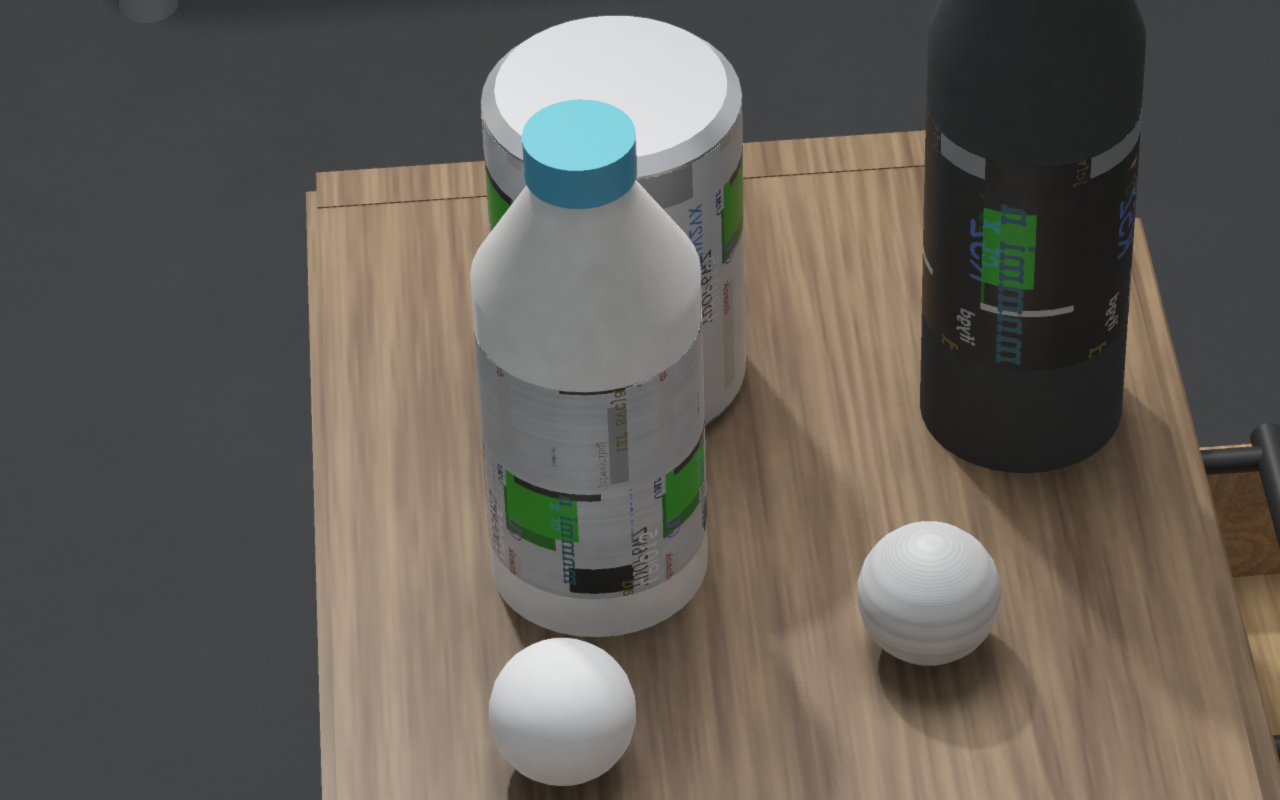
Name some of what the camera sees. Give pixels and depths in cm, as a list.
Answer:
- bottle [590, 386]: 113.3 cm

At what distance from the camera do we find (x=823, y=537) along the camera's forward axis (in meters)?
1.223

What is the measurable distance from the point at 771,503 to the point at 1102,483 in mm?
97

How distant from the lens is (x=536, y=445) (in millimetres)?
1152

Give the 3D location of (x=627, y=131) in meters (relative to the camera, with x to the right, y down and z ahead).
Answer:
(-0.003, -0.070, 1.115)

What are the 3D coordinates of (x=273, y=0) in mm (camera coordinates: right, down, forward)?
(-176, -192, 2046)

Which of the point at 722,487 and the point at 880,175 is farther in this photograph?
the point at 880,175

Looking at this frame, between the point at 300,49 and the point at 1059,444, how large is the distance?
851 mm

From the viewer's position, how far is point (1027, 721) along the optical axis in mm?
1167

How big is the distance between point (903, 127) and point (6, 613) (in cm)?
48.9

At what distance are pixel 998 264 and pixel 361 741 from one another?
22.2 cm

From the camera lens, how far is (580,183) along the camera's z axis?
1.107 meters

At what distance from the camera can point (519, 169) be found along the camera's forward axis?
1190 mm

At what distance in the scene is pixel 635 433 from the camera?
1.147 m

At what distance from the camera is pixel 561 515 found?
1.166 metres

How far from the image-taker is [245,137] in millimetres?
1968

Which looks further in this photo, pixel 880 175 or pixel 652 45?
pixel 880 175
